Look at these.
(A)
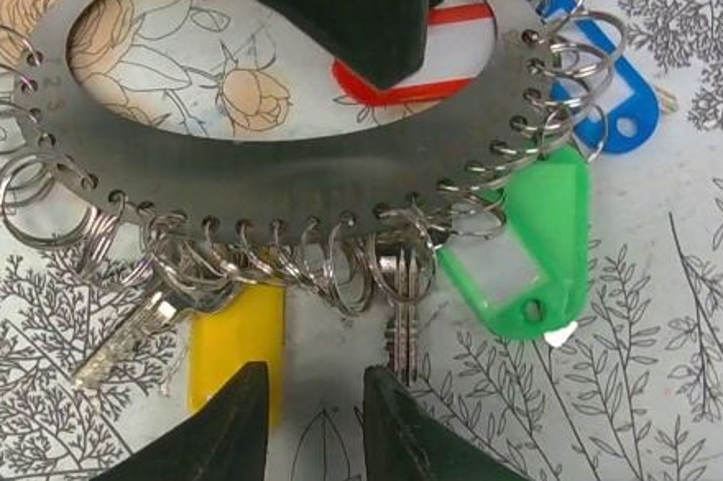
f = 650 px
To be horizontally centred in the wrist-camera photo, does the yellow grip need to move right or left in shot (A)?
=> right
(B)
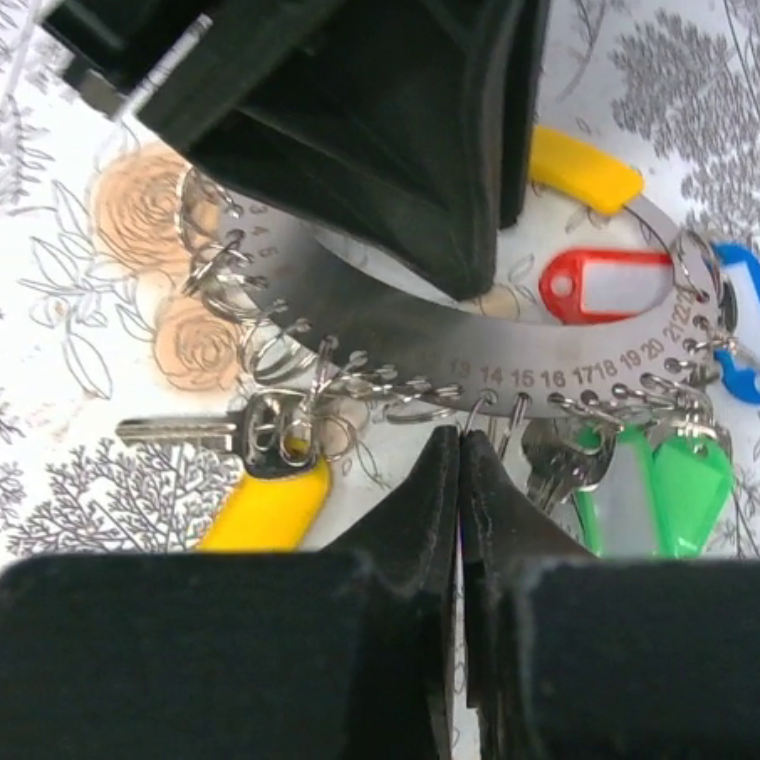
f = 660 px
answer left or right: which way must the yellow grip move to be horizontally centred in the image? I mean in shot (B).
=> left
